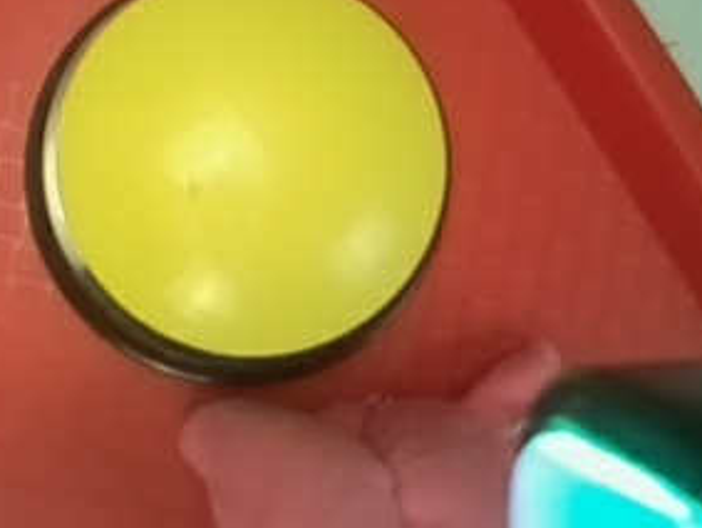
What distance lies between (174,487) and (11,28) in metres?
0.106

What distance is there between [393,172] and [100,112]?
52 millimetres

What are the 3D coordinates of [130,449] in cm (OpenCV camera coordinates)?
(-4.7, 4.0, 17.4)

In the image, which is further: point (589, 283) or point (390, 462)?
point (589, 283)

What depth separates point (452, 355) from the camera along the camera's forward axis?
0.620ft

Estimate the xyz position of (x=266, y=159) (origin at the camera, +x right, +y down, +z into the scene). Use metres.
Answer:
(-0.014, -0.018, 0.140)

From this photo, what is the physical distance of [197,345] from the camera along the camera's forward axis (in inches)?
5.61

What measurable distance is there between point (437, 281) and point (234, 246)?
0.204 feet

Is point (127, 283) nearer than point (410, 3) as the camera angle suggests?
Yes

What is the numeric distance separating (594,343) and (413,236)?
0.224ft

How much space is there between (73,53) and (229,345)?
0.061 meters

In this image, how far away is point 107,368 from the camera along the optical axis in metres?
0.172

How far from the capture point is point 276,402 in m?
0.179

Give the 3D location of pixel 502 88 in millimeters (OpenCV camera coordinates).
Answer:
(35, -40, 190)

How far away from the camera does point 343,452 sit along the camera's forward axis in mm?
149

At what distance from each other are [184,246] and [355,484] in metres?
0.051

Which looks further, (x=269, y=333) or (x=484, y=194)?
(x=484, y=194)

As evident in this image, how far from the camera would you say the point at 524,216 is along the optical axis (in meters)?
0.192

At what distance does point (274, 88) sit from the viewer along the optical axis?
0.461 ft

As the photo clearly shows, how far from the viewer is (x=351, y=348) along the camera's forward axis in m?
0.167

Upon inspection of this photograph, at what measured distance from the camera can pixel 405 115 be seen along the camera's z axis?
148 mm
